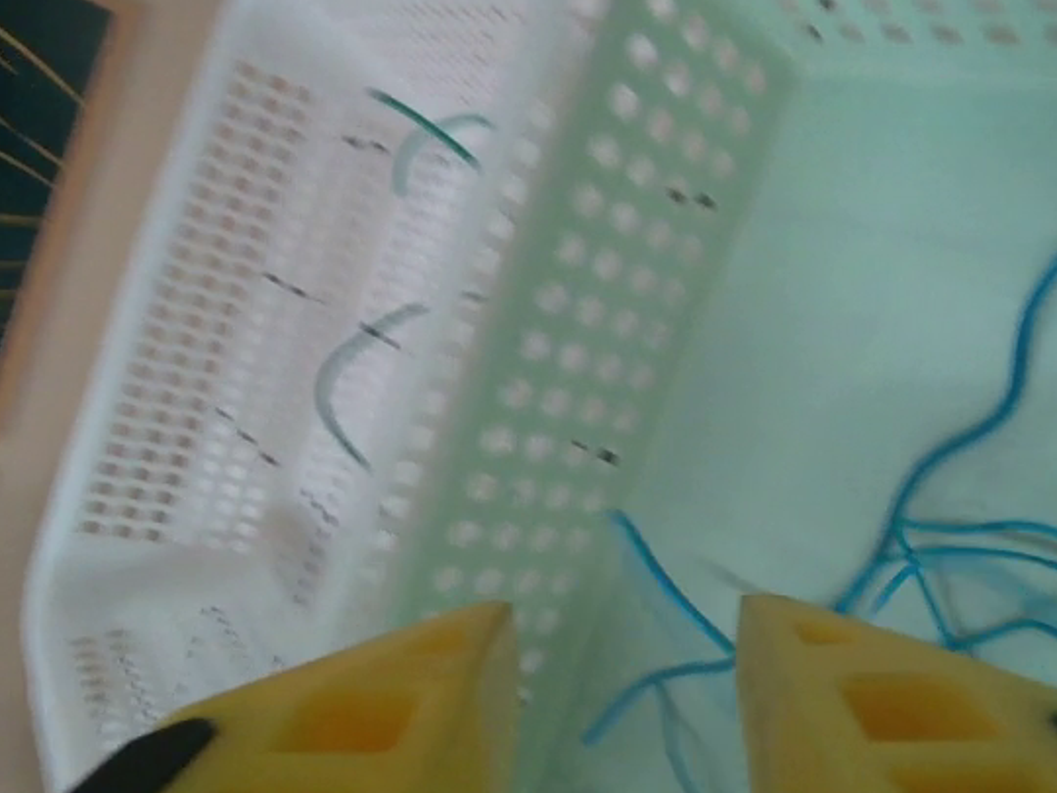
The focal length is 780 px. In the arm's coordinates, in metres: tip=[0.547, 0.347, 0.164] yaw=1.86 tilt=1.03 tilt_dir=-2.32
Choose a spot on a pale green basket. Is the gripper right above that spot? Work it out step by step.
Pale green basket: pixel (848, 114)
Going straight down, the gripper lands at: (983, 639)
Offset right in the picture: about -0.009 m
Offset up in the picture: about 0.155 m
Picture right, in the arm's axes = (cos(yaw), sin(yaw)) = (cos(1.86), sin(1.86)) = (-0.285, 0.958)
Picture up, in the arm's axes = (-sin(yaw), cos(yaw)) = (-0.958, -0.285)
Move = offset right * picture right + offset up * picture up = -0.009 * (-0.285, 0.958) + 0.155 * (-0.958, -0.285) = (-0.146, -0.053) m
New position = tip + move = (0.547, 0.347) + (-0.146, -0.053) = (0.401, 0.294) m
Distance to move = sqrt((-0.146)^2 + (-0.053)^2) = 0.155 m
Lined up (within 0.02 m)? 0.155 >= 0.02, so no
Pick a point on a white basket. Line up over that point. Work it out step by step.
White basket: pixel (208, 545)
Going straight down, the gripper lands at: (983, 639)
Offset right in the picture: about -0.379 m
Offset up in the picture: about 0.055 m
Picture right, in the arm's axes = (cos(yaw), sin(yaw)) = (cos(1.86), sin(1.86)) = (-0.285, 0.958)
Picture up, in the arm's axes = (-sin(yaw), cos(yaw)) = (-0.958, -0.285)
Move = offset right * picture right + offset up * picture up = -0.379 * (-0.285, 0.958) + 0.055 * (-0.958, -0.285) = (0.055, -0.379) m
New position = tip + move = (0.547, 0.347) + (0.055, -0.379) = (0.602, -0.032) m
Distance to move = sqrt(0.055^2 + (-0.379)^2) = 0.383 m
Lined up before the move (within 0.02 m)? 0.383 >= 0.02, so no
